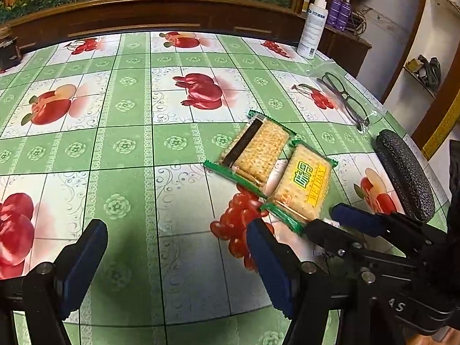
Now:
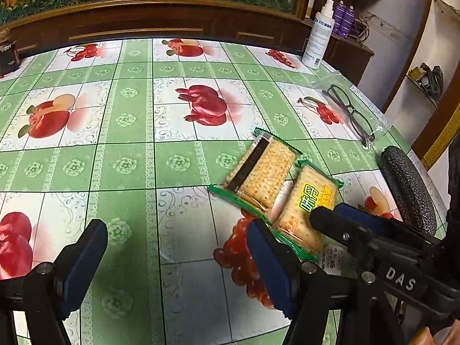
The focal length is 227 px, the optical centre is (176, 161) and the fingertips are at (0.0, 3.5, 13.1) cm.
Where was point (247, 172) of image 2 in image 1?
[241, 148]
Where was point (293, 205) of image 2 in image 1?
[287, 180]
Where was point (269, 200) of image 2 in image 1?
[264, 174]
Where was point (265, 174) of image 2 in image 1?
[259, 151]
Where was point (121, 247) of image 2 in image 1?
[120, 222]
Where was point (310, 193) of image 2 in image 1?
[304, 169]
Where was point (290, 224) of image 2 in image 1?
[284, 197]
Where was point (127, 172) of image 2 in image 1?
[126, 152]
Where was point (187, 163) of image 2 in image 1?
[184, 142]
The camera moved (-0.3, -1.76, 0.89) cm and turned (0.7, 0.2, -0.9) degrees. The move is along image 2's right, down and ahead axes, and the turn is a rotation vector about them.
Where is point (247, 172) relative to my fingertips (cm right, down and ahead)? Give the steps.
Match in image 1: (241, 148)
Lens distortion: small
Without the rotation = (241, 148) rotated by (-0.7, -0.2, 0.9) degrees = (240, 152)
Shift in y = 152 − 172 = -20 px
Pixels from centre = 152 − 161 = -9 px
Depth = (focal length × move down − pixels from centre × move ahead) / shift = (227 × (-1.76) − (-9) × 0.89) / (-20) = (-399.52 − (-8.01)) / (-20) = -391.51 / (-20) = 19.6 cm
Right of the camera ≈ 6.4 cm
Down from the camera ≈ 0.9 cm
Offset = (right, down, depth) − fingertips = (6.4, 0.9, 19.6) − (0.0, 3.5, 13.1) = (6.4, -2.6, 6.5) cm
Is that point where the fingertips would close? no
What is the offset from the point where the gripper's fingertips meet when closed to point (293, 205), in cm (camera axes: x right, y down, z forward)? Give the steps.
Match in image 1: (287, 180)
Lens distortion: too large to triangulate
Depth by eye ≈ 17.2 cm
Right of the camera ≈ 10.0 cm
Down from the camera ≈ 3.7 cm
Offset = (right, down, depth) − fingertips = (10.0, 3.7, 17.2) − (0.0, 3.5, 13.1) = (10.0, 0.2, 4.1) cm
Is that point where the fingertips would close? no
